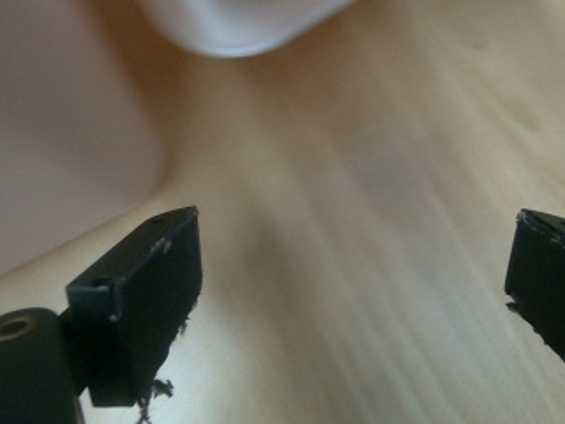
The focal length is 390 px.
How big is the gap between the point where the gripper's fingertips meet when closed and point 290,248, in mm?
54

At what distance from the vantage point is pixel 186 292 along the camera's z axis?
88mm

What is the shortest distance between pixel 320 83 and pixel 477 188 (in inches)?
3.50

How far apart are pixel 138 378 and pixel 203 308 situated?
8.6 cm

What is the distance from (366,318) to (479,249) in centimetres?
6.2

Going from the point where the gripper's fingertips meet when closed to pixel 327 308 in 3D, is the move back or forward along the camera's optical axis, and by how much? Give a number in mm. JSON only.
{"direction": "forward", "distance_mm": 49}

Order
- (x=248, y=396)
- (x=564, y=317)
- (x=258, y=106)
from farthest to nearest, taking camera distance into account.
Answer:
(x=258, y=106), (x=248, y=396), (x=564, y=317)

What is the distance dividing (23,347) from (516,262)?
3.84 inches

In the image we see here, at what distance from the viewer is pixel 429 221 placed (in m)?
0.170

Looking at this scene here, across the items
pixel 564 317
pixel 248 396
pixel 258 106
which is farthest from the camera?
pixel 258 106

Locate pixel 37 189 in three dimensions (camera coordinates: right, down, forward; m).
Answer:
(-0.094, -0.009, 0.157)

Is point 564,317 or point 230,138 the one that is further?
point 230,138

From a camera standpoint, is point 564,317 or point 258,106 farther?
point 258,106

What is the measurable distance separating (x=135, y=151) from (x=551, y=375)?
0.207m

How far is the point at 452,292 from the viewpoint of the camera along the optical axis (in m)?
0.165

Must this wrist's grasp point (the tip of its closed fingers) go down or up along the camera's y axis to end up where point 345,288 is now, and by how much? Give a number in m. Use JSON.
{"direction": "down", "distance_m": 0.026}

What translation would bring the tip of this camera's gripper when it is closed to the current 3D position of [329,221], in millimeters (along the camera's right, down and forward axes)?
(2, -2, 55)

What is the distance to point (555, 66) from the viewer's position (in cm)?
19.1

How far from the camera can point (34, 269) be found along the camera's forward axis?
0.153m

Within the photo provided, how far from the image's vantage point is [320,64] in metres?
0.178

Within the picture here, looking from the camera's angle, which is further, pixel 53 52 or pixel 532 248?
pixel 53 52

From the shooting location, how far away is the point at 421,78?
0.596 ft

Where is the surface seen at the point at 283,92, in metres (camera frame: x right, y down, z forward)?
(0.001, -0.054, 0.174)

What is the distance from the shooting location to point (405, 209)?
170 millimetres

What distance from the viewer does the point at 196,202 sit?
16.3 centimetres

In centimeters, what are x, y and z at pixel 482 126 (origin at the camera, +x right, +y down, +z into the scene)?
(9.9, -4.2, 18.1)
